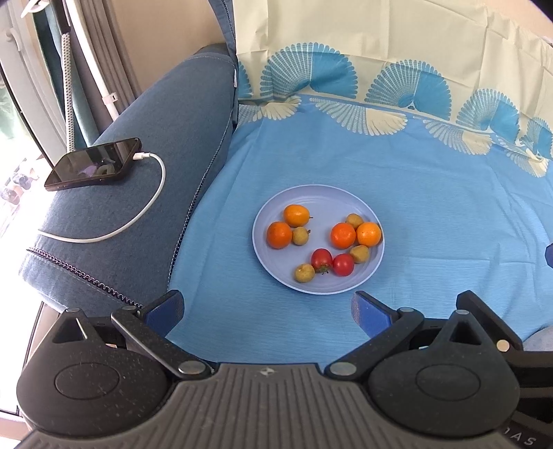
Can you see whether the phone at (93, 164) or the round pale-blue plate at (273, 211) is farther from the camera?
round pale-blue plate
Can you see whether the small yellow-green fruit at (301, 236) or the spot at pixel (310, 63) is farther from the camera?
spot at pixel (310, 63)
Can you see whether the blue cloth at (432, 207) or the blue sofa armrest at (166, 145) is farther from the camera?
blue cloth
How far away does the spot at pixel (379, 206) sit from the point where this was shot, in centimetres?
40.7
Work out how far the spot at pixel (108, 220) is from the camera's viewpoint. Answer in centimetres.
23.8
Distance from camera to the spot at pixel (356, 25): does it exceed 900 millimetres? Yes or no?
no
